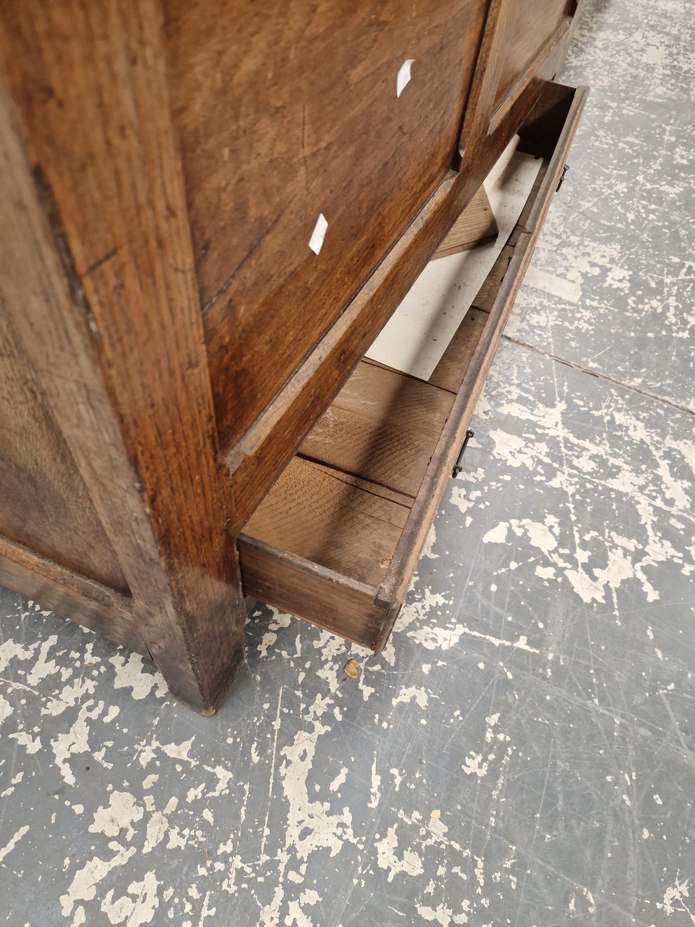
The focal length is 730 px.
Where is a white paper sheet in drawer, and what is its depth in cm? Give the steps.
Position in the image: (454, 277)
Endpoints: (397, 368), (532, 157)
Apparent size = sqrt((532 - 397)^2 + (368 - 157)^2) = 250 px
Physical size: about 38.0 cm
Distance from the camera = focal length * physical size / apparent size = 730 * 38.0 / 250 = 111.0 cm
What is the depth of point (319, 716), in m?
0.801
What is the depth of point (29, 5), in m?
0.323
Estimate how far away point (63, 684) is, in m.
0.800
